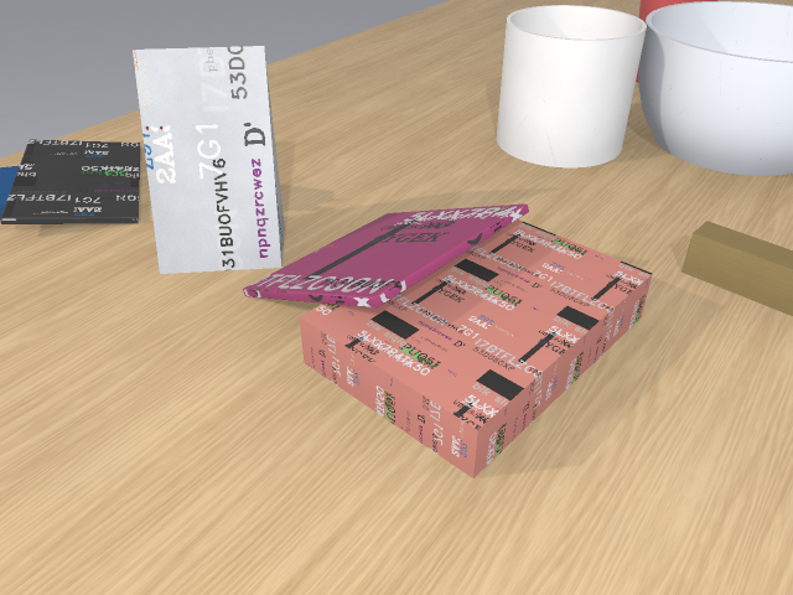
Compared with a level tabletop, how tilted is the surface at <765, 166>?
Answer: 57°
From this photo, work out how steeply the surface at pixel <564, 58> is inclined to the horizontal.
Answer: 90°
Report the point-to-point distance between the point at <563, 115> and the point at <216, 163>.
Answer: 0.234 m
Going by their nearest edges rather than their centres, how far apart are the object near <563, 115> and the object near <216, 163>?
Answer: 0.183 m
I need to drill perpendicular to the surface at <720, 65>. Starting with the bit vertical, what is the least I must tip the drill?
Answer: 89°
